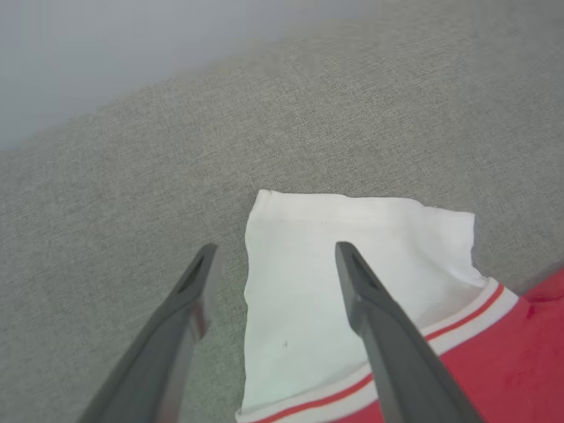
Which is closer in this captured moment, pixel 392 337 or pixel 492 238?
pixel 392 337

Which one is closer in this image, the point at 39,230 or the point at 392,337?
the point at 392,337

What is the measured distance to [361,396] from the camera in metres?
0.16

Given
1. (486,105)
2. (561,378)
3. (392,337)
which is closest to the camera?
(392,337)

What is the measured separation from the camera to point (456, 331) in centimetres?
16.9

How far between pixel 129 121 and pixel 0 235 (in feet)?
0.42

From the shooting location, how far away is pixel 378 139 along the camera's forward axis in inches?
8.37

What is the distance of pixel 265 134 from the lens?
0.22 meters

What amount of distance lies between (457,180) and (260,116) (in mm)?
151

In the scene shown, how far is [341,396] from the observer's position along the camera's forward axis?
0.16 metres

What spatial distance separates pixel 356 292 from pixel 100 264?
18.3 centimetres

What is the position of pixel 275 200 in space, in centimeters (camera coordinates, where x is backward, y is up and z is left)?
(-19.8, 0.7, 0.5)

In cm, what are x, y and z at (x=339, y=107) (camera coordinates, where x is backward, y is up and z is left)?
(-22.5, 8.2, -4.5)

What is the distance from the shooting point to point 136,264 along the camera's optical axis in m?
0.19

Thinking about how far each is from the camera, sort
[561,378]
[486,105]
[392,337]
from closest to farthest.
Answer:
[392,337] < [561,378] < [486,105]

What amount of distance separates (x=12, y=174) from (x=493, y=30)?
436mm

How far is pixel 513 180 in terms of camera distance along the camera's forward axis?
196 millimetres

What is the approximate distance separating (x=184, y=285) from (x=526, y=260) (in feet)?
0.68

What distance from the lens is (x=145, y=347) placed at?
6.7 cm

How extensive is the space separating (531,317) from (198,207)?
0.22m

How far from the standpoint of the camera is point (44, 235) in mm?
206

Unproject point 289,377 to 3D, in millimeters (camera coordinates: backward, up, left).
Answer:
(-164, -93, -4)
